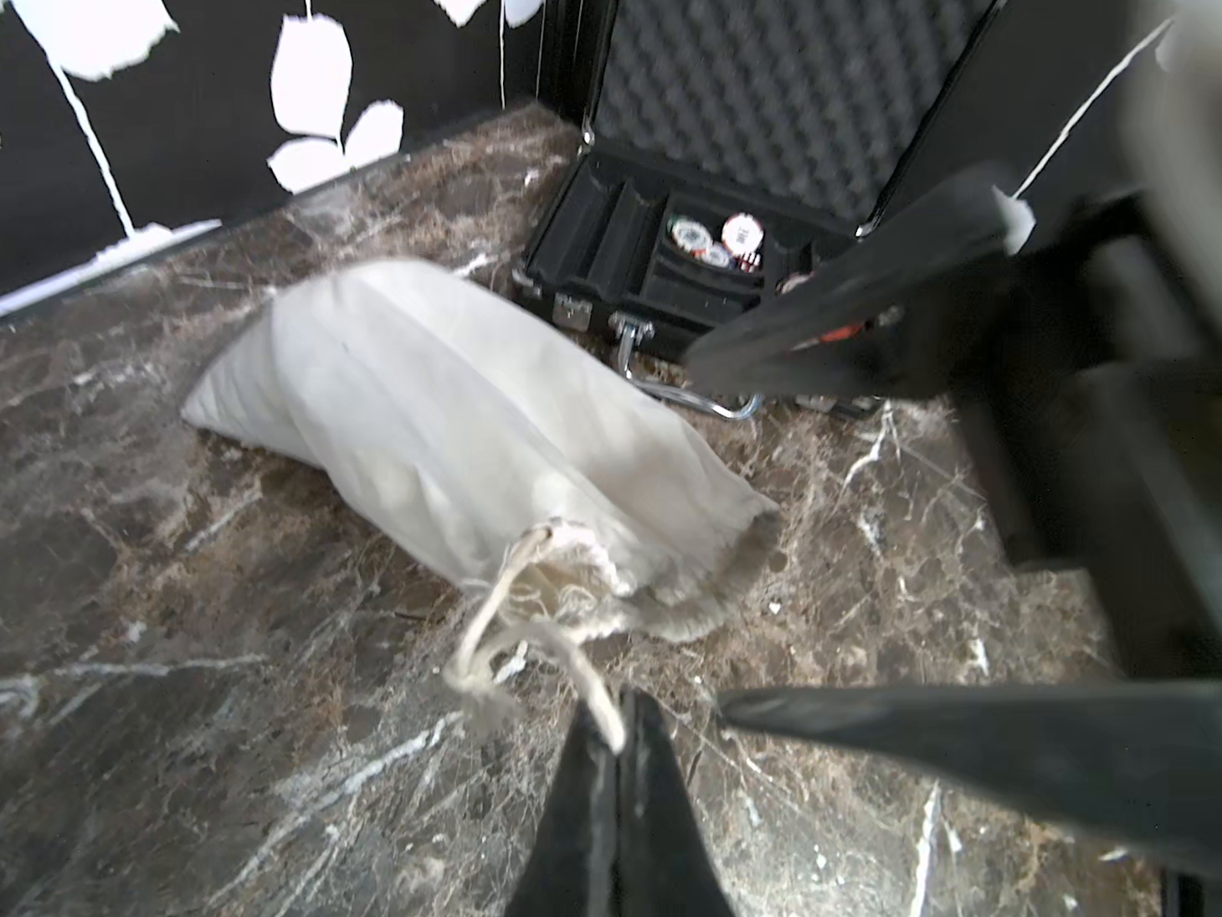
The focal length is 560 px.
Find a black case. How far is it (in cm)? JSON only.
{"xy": [792, 32], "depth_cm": 47.6}
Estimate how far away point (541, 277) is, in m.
0.425
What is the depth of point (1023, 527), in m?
0.132
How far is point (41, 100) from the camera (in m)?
0.347
